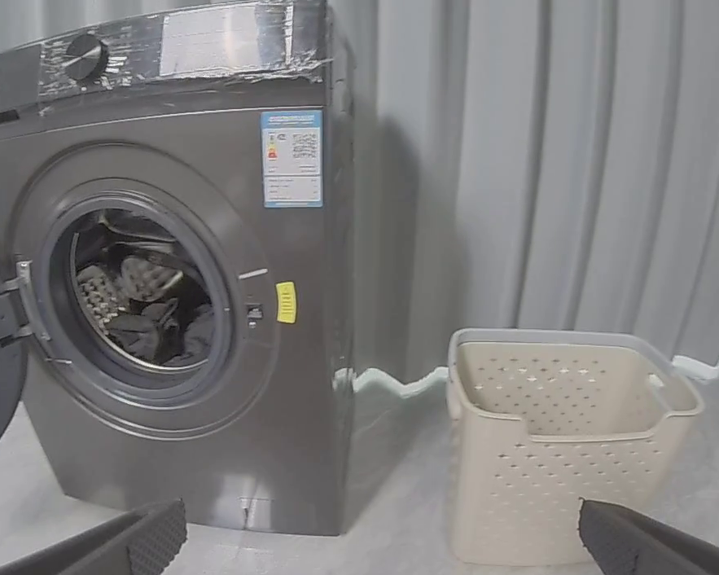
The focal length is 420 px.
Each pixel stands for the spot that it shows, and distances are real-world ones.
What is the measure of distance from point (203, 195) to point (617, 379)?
2.540ft

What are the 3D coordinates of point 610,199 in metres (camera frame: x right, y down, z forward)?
(0.660, -0.234, 1.004)

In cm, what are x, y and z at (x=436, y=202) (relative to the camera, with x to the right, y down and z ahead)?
(19.0, -21.3, 103.9)

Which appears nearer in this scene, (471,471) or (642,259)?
(471,471)

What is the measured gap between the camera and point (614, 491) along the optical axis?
0.55 meters

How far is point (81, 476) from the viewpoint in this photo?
0.70 metres

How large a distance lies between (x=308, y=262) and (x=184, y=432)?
360mm

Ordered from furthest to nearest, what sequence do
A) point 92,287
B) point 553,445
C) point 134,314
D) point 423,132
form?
point 423,132 > point 92,287 > point 134,314 > point 553,445

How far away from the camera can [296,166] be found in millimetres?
470

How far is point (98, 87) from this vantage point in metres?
0.44

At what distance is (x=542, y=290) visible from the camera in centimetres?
110.3

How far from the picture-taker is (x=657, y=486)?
1.778 feet

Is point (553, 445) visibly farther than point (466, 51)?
No

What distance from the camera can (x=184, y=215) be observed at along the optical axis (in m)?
0.51

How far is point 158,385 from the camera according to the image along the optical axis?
627mm

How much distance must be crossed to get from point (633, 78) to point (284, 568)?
132.2 centimetres

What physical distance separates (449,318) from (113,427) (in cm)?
86.8

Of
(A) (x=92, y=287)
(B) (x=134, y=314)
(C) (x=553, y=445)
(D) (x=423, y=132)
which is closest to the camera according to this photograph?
(C) (x=553, y=445)

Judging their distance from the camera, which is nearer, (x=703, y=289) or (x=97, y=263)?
(x=97, y=263)

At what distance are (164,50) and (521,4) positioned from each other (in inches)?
32.26

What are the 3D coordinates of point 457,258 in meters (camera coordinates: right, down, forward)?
(0.259, -0.078, 1.108)

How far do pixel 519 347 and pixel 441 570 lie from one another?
16.65 inches

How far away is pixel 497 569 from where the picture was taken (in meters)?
0.63
